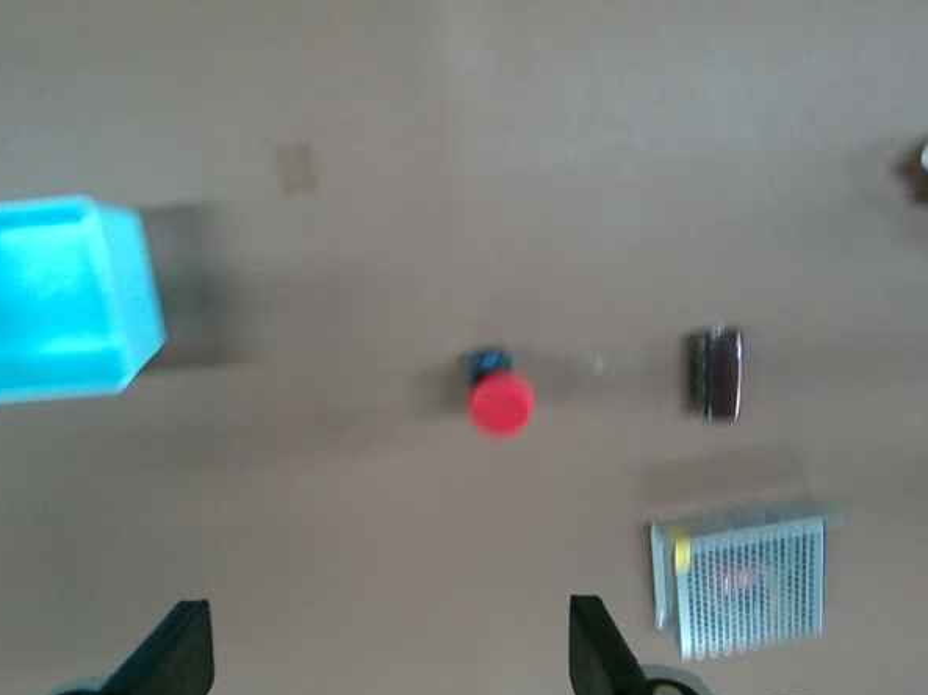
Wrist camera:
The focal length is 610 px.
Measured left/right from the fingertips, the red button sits 5.1 centimetres to the right.
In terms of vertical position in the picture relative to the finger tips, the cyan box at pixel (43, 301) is further up.
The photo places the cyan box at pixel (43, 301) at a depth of 41.0 centimetres.
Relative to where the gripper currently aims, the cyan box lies 25.5 centimetres to the left and 9.6 centimetres up.
